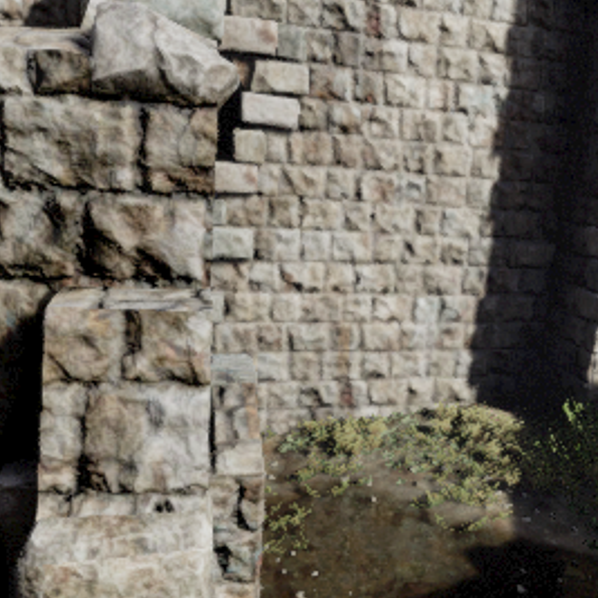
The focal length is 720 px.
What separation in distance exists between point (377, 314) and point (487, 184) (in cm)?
239

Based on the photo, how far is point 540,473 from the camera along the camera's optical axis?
8.29 metres

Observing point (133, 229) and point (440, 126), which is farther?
point (440, 126)

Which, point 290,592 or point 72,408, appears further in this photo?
point 290,592

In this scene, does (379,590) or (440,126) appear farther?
(440,126)

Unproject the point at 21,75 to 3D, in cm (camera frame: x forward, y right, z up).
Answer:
(381, -134, 111)

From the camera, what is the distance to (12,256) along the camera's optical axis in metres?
4.00

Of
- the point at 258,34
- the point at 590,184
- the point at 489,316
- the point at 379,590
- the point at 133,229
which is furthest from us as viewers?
the point at 489,316

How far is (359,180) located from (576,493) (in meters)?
4.79

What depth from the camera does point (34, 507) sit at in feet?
12.9

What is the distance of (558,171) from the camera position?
9951mm

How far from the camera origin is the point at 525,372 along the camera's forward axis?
10.5m

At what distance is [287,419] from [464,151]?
442 cm

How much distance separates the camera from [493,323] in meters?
10.3

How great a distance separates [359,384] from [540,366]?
113 inches

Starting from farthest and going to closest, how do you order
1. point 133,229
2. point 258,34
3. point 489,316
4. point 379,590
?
point 489,316, point 258,34, point 379,590, point 133,229

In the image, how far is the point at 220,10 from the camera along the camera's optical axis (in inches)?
196

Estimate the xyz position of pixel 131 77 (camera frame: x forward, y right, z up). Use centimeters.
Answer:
(379, -81, 112)

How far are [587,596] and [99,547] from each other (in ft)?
17.6

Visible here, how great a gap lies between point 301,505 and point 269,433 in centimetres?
161

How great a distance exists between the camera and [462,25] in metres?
9.25

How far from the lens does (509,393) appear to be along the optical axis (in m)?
10.6

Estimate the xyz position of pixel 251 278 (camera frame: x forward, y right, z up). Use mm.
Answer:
(9432, -540, 257)
